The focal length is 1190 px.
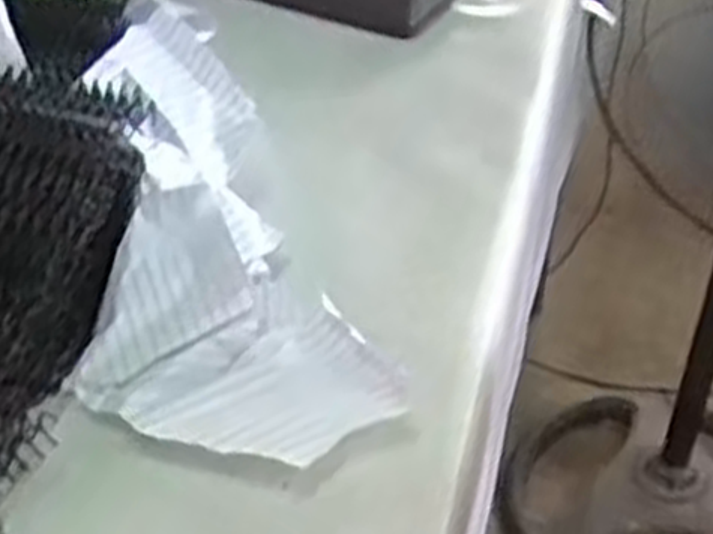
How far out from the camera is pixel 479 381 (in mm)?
503

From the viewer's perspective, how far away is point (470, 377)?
501mm

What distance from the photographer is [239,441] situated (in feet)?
1.473

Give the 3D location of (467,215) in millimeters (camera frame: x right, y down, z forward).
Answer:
(55, -25, 588)

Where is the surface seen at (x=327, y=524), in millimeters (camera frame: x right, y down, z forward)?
(-10, 91, 436)

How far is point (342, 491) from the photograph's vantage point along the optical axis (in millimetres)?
444

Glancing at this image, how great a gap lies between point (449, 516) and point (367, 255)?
14.7 cm

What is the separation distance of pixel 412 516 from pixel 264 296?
0.407 feet

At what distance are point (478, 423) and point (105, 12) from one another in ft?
1.117

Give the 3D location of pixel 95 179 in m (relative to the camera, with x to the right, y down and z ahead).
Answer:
(-0.108, -0.037, 0.506)

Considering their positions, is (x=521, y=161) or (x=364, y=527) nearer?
(x=364, y=527)

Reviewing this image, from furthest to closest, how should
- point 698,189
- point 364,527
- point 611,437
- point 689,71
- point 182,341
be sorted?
point 611,437 → point 698,189 → point 689,71 → point 182,341 → point 364,527

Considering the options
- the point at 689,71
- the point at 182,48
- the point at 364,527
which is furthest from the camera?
the point at 689,71

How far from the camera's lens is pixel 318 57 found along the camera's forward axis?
2.276ft

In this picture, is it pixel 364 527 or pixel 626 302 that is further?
pixel 626 302

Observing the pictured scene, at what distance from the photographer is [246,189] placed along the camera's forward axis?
1.831 feet

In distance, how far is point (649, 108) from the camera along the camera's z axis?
105.9 centimetres

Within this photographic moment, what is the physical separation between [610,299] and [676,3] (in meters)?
0.686

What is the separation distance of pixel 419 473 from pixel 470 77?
0.309 meters

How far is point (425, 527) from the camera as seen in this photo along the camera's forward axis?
0.440m

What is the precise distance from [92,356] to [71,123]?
0.339ft

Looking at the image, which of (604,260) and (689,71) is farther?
(604,260)

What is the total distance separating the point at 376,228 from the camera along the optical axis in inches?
22.44
